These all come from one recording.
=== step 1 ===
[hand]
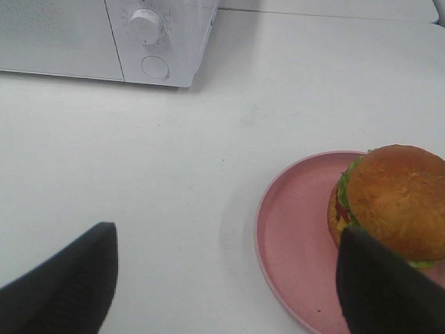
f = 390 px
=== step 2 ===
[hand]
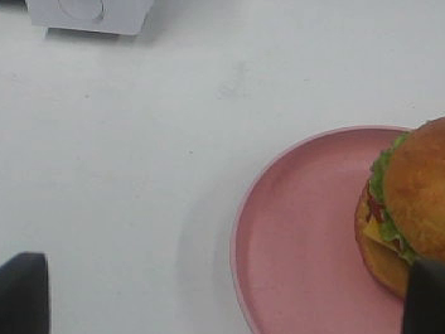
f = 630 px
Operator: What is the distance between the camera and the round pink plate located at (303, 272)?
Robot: about 0.40m
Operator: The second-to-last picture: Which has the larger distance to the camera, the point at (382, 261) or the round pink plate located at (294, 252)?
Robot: the round pink plate located at (294, 252)
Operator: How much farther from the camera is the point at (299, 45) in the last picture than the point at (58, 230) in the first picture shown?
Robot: 0.13m
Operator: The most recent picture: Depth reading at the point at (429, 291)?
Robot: about 0.11m
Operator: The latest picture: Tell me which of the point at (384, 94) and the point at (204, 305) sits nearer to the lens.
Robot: the point at (204, 305)
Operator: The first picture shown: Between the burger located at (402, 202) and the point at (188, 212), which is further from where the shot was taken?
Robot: the point at (188, 212)
